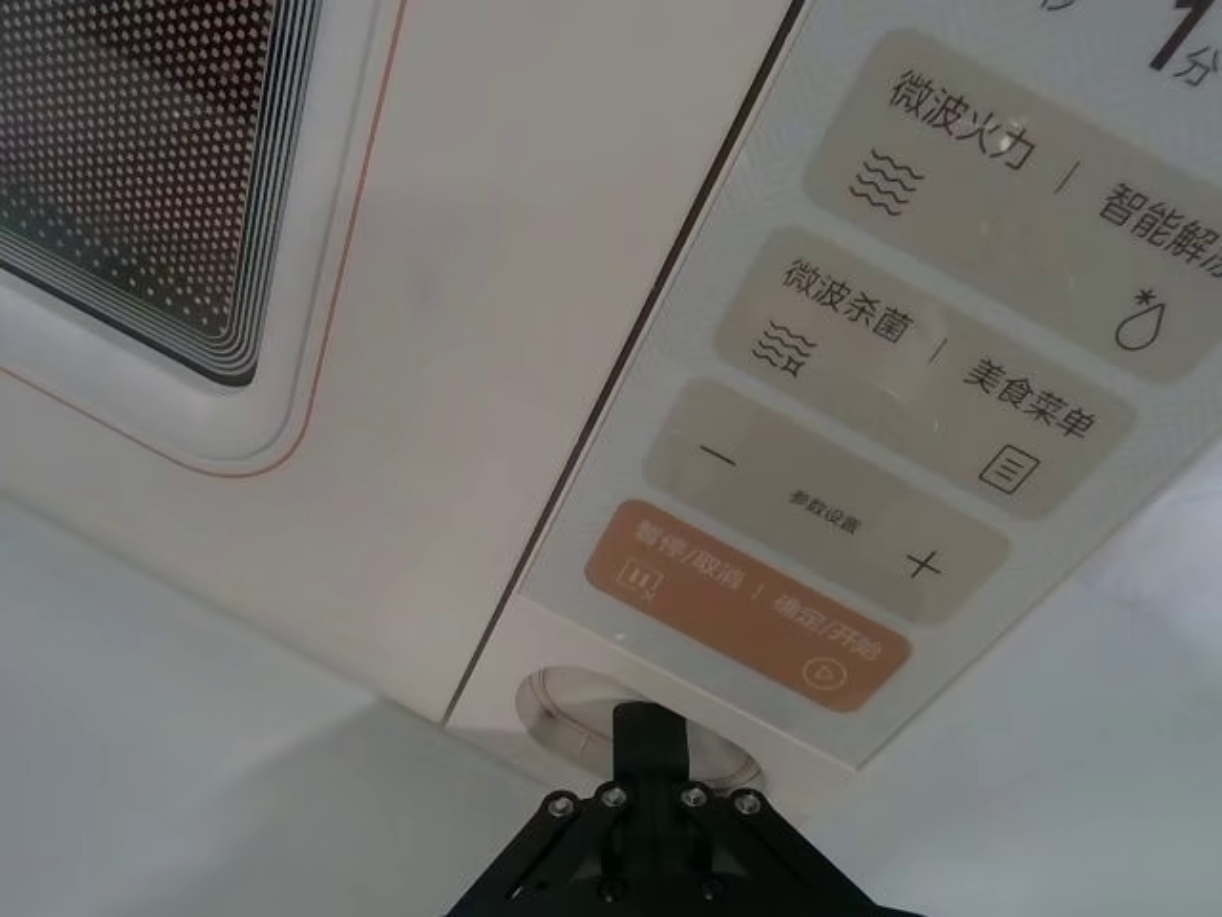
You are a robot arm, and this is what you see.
the orange key longest dimension (inches): 2
nearer the camera, the wide cream button or the orange key: orange key
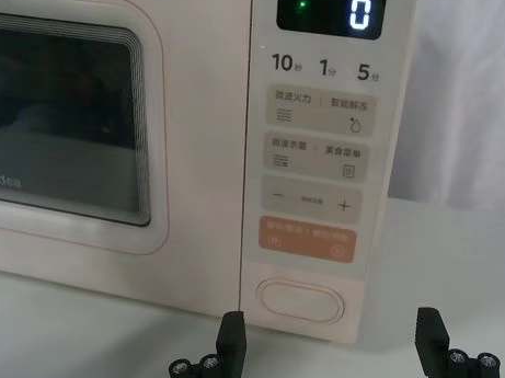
the wide cream pill-shaped button longest dimension (inches): 2
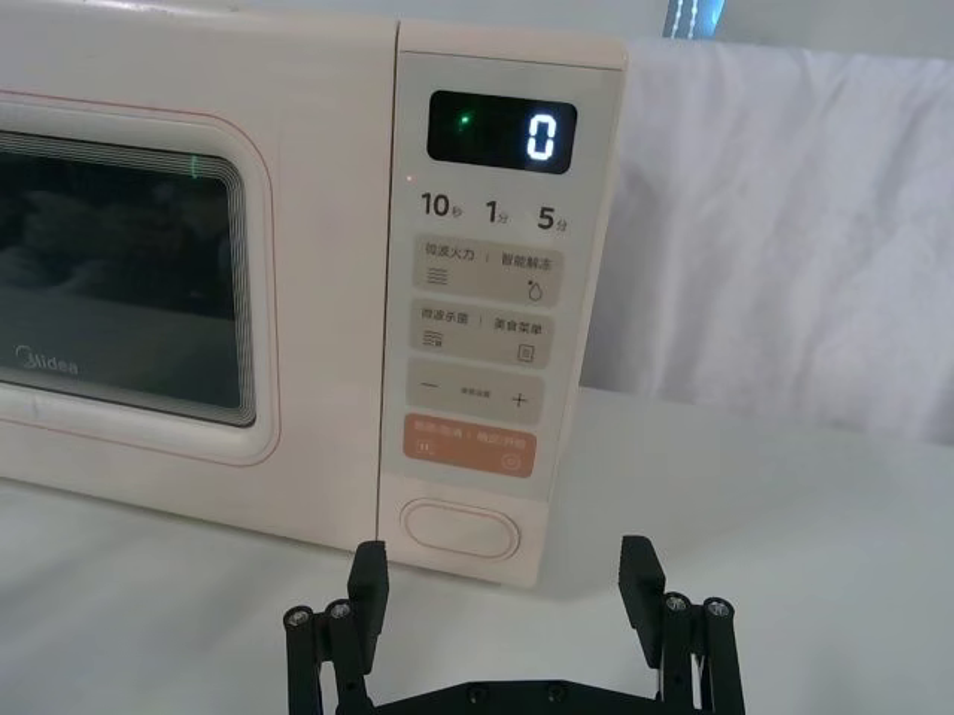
the button longest dimension (inches): 2
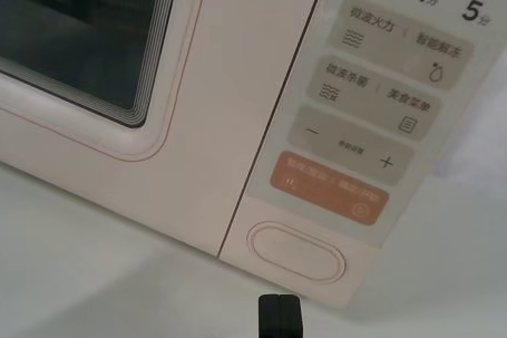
the wide blank pill-shaped button longest dimension (inches): 2
